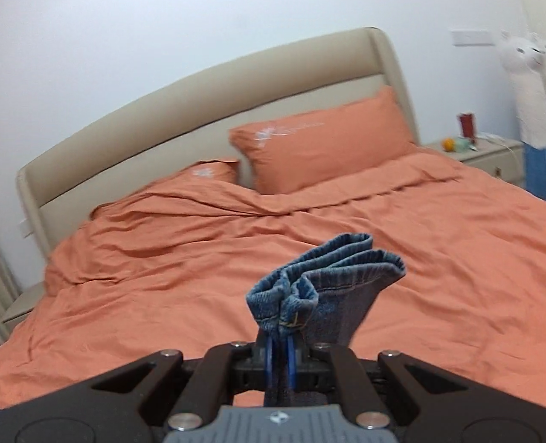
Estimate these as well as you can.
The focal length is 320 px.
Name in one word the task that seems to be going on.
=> Folding
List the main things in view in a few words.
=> Bed, headboard, pillows, nightstands, denim garment, gripper
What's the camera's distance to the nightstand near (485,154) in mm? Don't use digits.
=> one thousand one hundred seventy-eight millimetres
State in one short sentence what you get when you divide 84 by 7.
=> Dividing 84 by 7 gives 12.
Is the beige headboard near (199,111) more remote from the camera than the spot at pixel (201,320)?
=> yes
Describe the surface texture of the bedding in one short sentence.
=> The bedding is rumpled, with many soft creases and folds.
